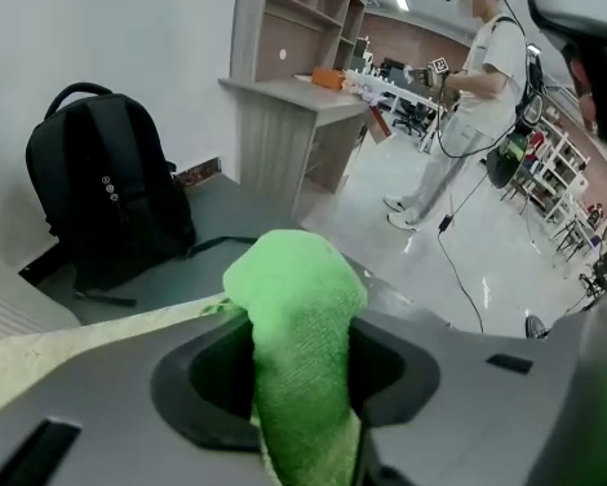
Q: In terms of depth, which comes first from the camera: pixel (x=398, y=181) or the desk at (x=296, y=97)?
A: The desk at (x=296, y=97)
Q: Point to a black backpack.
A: (x=109, y=202)
